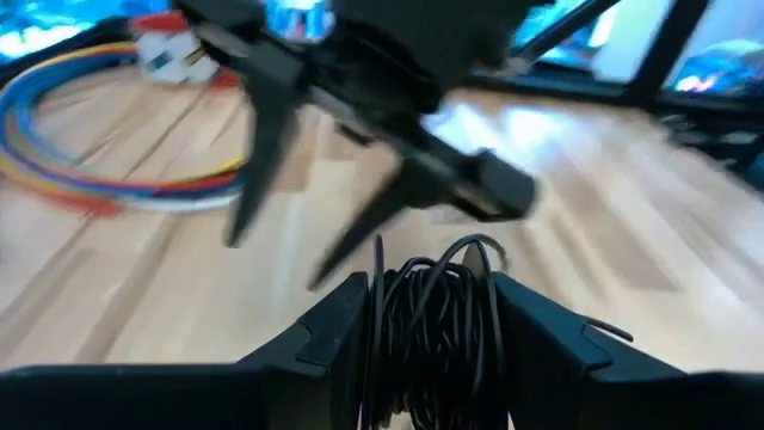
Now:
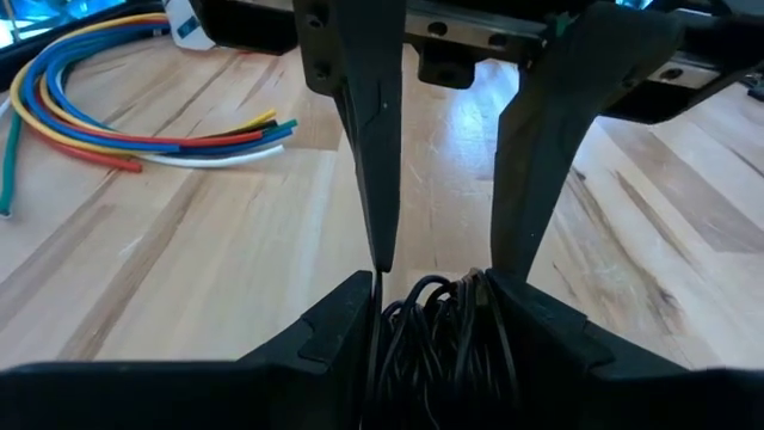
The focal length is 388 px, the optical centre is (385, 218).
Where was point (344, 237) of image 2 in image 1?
hidden
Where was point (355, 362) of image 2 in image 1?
on the gripper
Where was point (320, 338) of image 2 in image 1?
on the gripper
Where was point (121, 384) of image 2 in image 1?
on the gripper
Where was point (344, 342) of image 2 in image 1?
on the gripper
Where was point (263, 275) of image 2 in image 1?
hidden
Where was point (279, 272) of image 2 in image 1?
hidden
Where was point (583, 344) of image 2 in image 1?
on the gripper
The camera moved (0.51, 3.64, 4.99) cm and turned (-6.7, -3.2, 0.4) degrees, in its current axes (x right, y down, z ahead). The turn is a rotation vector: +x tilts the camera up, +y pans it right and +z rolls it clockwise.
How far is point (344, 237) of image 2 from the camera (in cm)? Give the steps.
Match in image 1: hidden, so can't triangulate
Depth ≈ 15.0 cm
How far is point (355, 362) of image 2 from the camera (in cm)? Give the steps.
Match in image 1: it moves with the camera, so can't triangulate
Depth ≈ 7.2 cm
